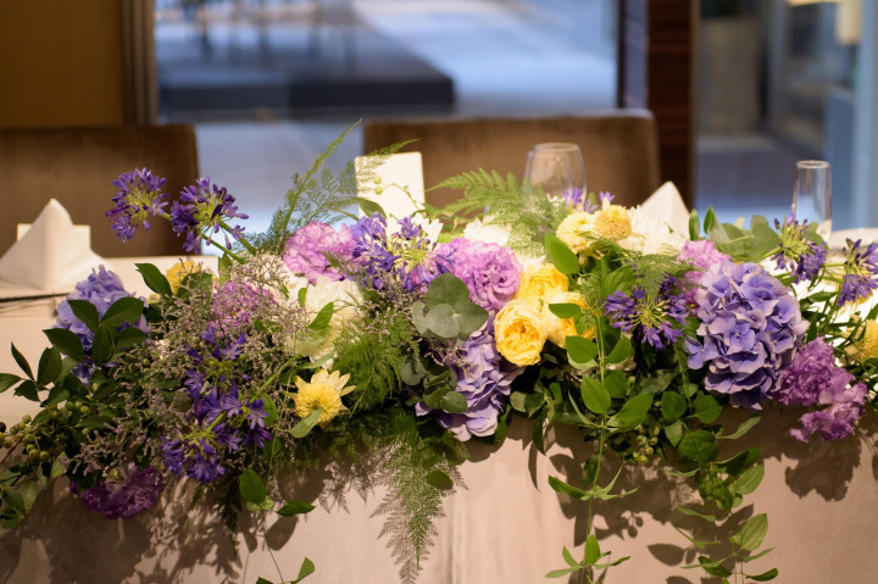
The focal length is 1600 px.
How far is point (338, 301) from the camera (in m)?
1.73
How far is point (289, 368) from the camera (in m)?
1.72
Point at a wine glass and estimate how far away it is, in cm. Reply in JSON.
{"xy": [813, 195], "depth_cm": 225.2}
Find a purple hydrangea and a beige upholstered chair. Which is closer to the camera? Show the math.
Purple hydrangea: at (744, 331), depth ~ 169.5 cm
Beige upholstered chair: at (515, 137), depth ~ 308.0 cm
Compare the depths: 169.5 < 308.0
Answer: purple hydrangea
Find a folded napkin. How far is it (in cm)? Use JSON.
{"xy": [668, 207], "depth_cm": 246.7}
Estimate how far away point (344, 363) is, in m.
1.72
